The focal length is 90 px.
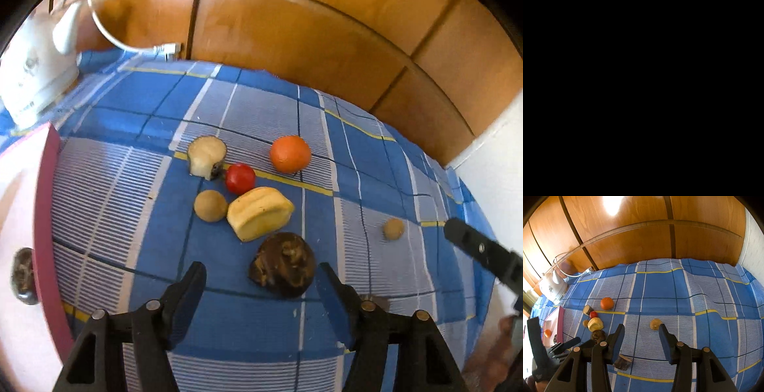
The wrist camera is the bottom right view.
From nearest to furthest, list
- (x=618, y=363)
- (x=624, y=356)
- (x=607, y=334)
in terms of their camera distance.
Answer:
1. (x=618, y=363)
2. (x=624, y=356)
3. (x=607, y=334)

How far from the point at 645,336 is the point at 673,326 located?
6.5 cm

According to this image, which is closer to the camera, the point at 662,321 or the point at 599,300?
the point at 662,321

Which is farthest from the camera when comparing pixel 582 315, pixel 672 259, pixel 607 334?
pixel 672 259

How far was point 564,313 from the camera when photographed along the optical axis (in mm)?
294

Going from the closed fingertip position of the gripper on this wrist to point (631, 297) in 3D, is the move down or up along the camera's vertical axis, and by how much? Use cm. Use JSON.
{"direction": "up", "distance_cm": 4.6}

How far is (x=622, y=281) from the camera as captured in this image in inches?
12.27

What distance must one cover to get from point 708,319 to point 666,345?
148mm

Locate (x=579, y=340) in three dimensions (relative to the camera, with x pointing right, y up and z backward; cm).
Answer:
(-17.3, -10.9, -20.2)

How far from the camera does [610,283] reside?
12.77 inches

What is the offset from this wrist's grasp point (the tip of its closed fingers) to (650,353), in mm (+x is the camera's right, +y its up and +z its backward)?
(17, -74, -43)

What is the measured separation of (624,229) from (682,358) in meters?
0.379

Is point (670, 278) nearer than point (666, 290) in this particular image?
No

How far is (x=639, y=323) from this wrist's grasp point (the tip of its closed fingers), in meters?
0.090

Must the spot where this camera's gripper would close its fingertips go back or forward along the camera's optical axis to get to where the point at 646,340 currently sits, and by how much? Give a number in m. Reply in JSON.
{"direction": "forward", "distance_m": 0.062}

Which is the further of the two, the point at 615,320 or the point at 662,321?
the point at 615,320

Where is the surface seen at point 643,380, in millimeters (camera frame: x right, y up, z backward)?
(3, -162, -139)

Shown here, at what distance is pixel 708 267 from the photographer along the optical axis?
26.9 centimetres

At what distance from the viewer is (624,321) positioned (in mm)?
228

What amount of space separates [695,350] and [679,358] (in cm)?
2.1

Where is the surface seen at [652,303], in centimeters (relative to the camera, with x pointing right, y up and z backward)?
(2.7, -0.5, -24.0)

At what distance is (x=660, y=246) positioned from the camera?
30.7cm

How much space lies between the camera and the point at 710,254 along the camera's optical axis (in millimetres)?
278

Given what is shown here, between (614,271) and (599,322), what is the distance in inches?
8.73

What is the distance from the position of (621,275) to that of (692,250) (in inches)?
11.90

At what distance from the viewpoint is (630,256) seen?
0.360 meters

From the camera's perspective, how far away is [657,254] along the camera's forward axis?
34.0 cm
